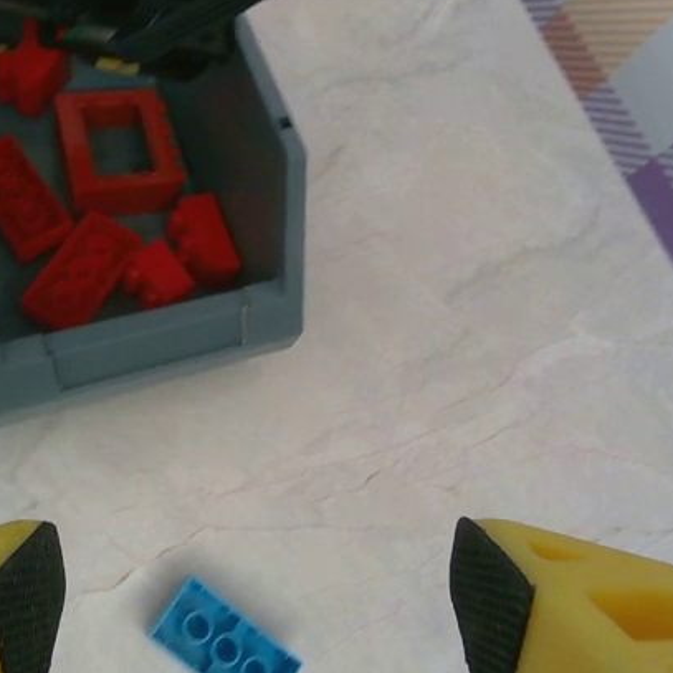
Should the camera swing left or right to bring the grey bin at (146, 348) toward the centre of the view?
Left.
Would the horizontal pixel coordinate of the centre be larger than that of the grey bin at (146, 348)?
Yes.
